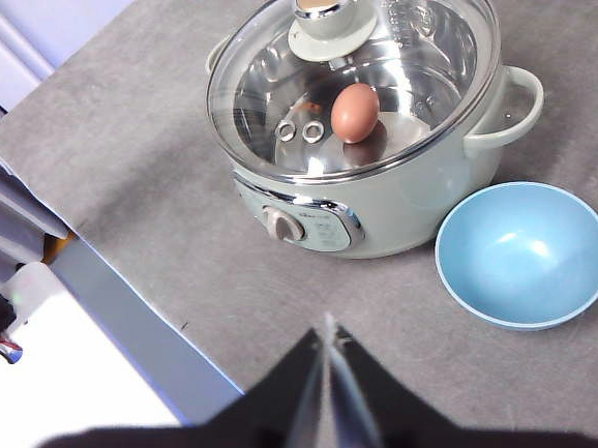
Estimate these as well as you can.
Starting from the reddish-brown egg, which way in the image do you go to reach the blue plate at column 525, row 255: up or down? down
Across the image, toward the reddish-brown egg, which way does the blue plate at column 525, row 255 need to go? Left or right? left
